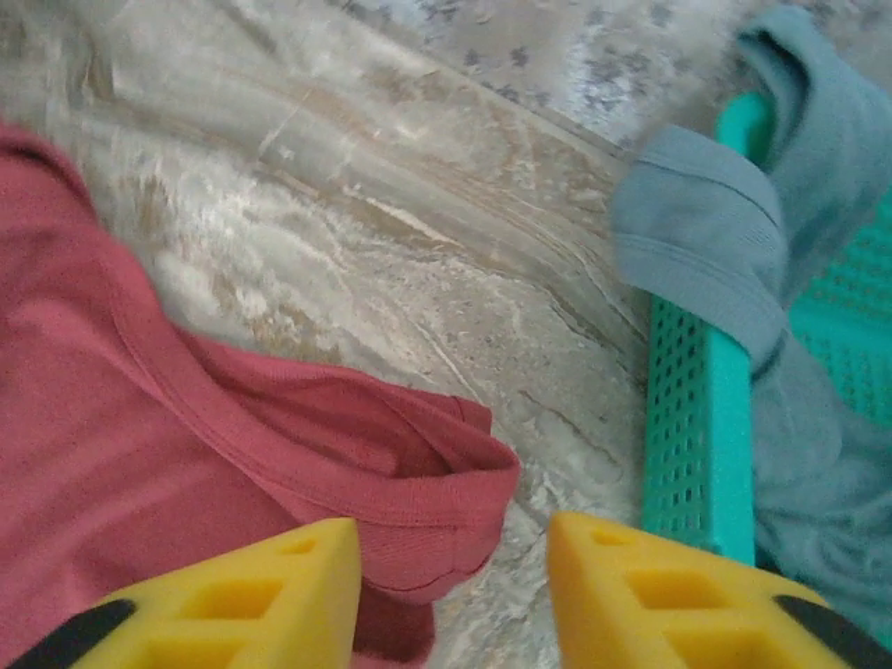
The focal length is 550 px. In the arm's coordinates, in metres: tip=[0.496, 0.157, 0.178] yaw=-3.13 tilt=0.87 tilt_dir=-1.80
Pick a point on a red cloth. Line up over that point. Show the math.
Red cloth: at (162, 446)
Spot straight below the gripper: (355, 555)
Offset right in the picture ≈ -0.082 m
Offset up in the picture ≈ 0.044 m
Picture right, in the arm's axes = (cos(yaw), sin(yaw)) = (cos(-3.13), sin(-3.13)) = (-1.000, -0.012)
Picture up, in the arm's axes = (-sin(yaw), cos(yaw)) = (0.012, -1.000)
Move = offset right * picture right + offset up * picture up = -0.082 * (-1.000, -0.012) + 0.044 * (0.012, -1.000) = (0.083, -0.043) m
Target = tip + move = (0.496, 0.157) + (0.083, -0.043) = (0.579, 0.114) m
Length of the move = sqrt(0.083^2 + (-0.043)^2) = 0.093 m
Lined up already (within 0.02 m)? 0.093 >= 0.02, so no
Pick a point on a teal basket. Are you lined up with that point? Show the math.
Teal basket: at (707, 477)
Spot straight below the gripper: (355, 555)
Offset right in the picture ≈ 0.102 m
Offset up in the picture ≈ 0.021 m
Picture right, in the arm's axes = (cos(yaw), sin(yaw)) = (cos(-3.13), sin(-3.13)) = (-1.000, -0.012)
Picture up, in the arm's axes = (-sin(yaw), cos(yaw)) = (0.012, -1.000)
Move = offset right * picture right + offset up * picture up = 0.102 * (-1.000, -0.012) + 0.021 * (0.012, -1.000) = (-0.102, -0.022) m
Target = tip + move = (0.496, 0.157) + (-0.102, -0.022) = (0.394, 0.135) m
Length of the move = sqrt((-0.102)^2 + (-0.022)^2) = 0.104 m
Lined up (within 0.02 m)? 0.104 >= 0.02, so no
